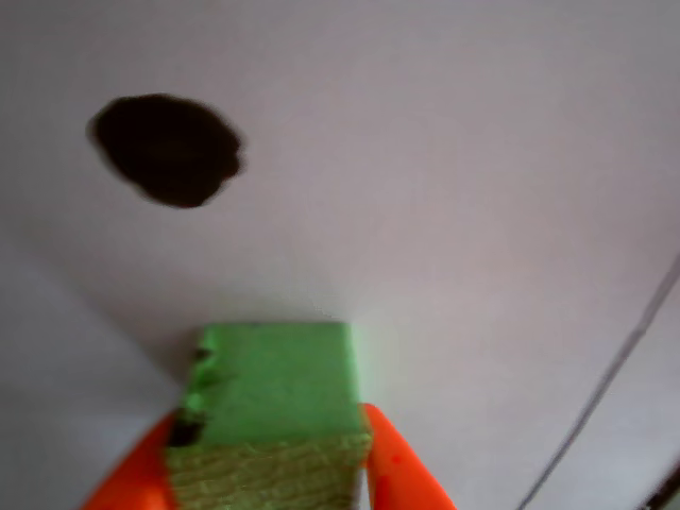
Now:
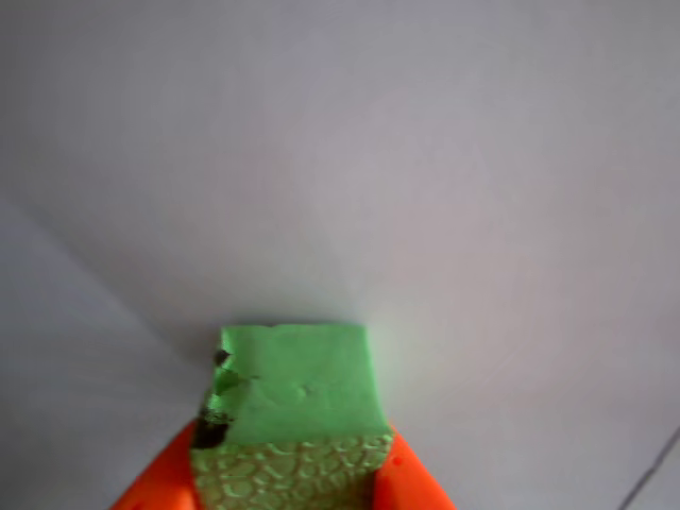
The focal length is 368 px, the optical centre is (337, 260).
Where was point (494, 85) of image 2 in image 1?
out of view
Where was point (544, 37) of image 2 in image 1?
out of view
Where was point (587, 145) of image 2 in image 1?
out of view
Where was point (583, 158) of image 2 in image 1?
out of view
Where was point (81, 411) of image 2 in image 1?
out of view
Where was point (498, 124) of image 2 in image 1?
out of view
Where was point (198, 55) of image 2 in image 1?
out of view
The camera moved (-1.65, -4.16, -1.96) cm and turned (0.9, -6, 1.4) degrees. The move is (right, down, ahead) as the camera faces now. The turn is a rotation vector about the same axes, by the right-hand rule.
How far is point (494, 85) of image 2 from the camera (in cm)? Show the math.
Same point in image 1: out of view, so can't triangulate
Depth by eye ≈ 8.3 cm
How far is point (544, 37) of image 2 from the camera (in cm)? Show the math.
Same point in image 1: out of view, so can't triangulate
Depth by eye ≈ 8.0 cm
